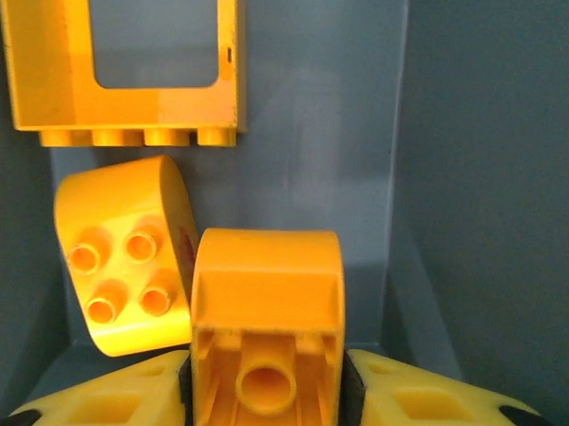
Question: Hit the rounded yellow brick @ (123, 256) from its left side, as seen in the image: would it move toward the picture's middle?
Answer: yes

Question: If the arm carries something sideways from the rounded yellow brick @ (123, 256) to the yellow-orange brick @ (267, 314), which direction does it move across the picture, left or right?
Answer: right

